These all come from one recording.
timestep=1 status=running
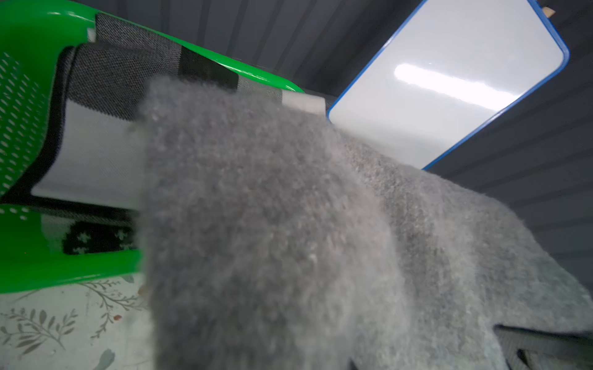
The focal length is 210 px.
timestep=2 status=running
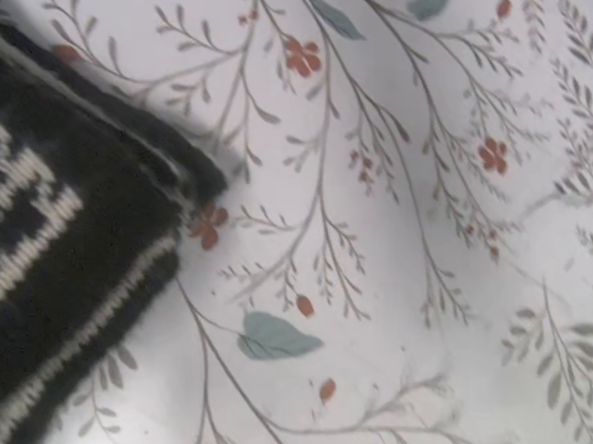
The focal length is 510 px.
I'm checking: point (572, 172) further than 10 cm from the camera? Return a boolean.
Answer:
True
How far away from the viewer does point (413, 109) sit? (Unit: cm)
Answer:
22 cm.
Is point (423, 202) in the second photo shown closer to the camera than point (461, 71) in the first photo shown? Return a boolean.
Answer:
True
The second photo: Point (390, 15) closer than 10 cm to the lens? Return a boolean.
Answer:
False
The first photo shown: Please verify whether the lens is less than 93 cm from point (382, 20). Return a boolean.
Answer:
True
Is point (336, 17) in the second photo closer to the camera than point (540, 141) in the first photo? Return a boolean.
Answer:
True
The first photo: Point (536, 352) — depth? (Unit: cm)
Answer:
12 cm.
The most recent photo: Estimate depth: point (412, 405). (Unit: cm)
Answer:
20 cm.
